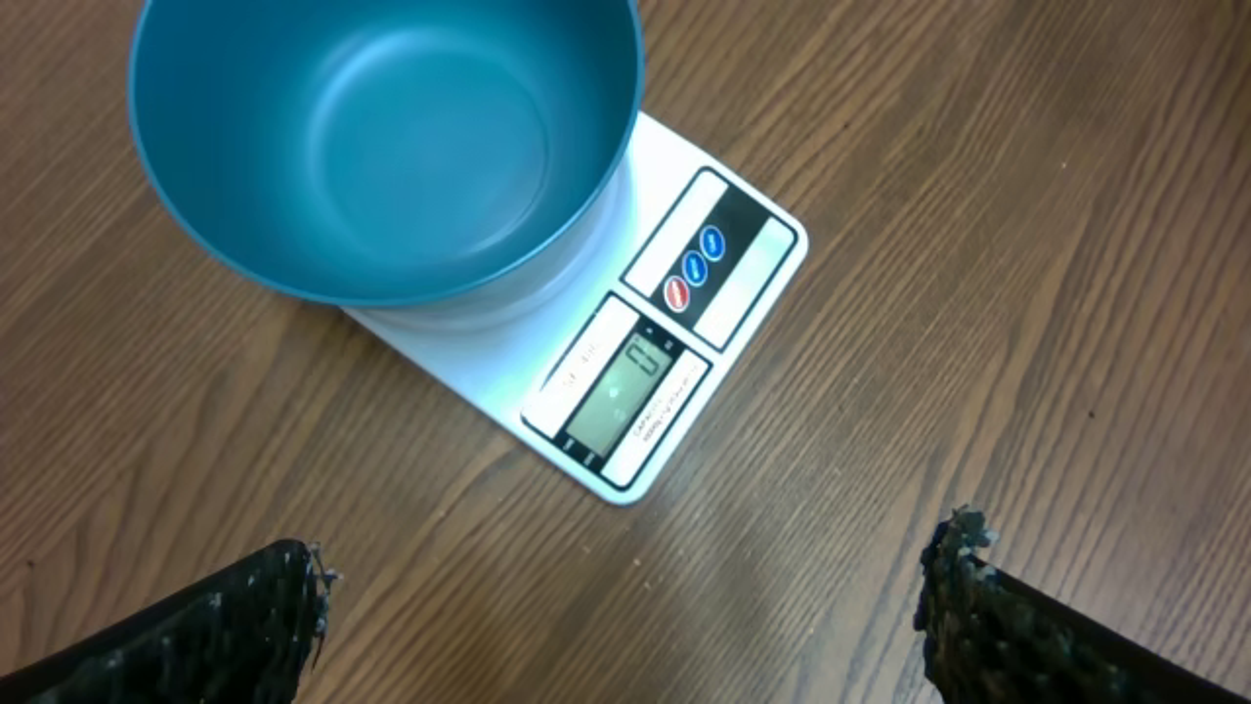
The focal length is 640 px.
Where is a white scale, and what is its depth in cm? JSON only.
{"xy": [589, 349], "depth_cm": 27.1}
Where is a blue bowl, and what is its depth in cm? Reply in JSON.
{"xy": [380, 137], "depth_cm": 26.7}
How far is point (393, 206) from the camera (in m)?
0.263
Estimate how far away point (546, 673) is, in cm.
26.6
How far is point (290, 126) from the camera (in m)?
0.260
